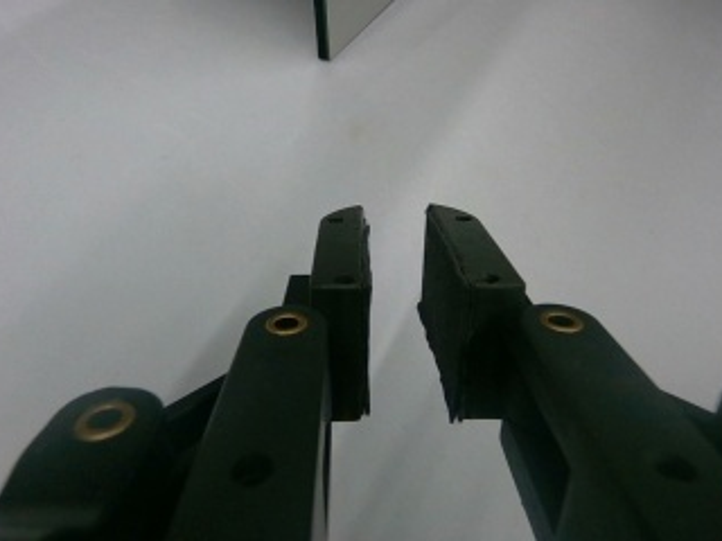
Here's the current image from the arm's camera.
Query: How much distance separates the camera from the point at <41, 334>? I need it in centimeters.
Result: Approximately 12.4 cm.
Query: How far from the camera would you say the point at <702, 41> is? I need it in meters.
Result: Approximately 0.250 m.
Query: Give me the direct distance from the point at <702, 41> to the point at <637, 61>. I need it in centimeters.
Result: Approximately 5.3 cm.
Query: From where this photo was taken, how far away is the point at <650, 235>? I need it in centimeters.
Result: Approximately 17.9 cm.
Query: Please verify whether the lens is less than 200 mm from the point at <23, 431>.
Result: Yep.
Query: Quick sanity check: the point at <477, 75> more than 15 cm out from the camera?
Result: Yep.
